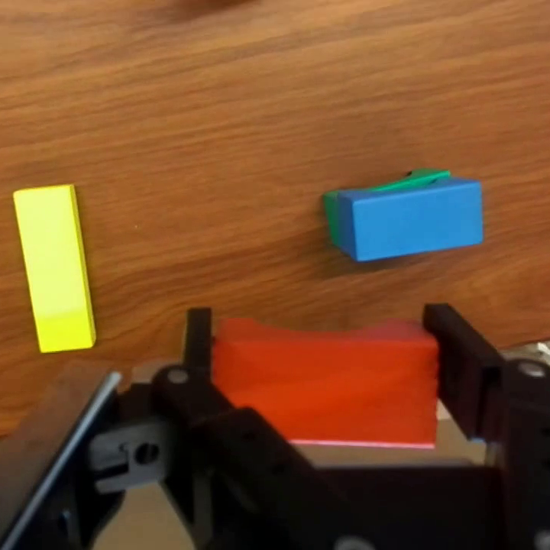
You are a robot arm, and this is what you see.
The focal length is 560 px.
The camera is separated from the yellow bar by 0.302 metres.
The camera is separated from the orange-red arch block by 0.155 metres.
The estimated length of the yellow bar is 0.092 metres.
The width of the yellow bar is 0.032 metres.
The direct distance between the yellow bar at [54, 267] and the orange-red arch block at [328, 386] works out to 0.193 metres.
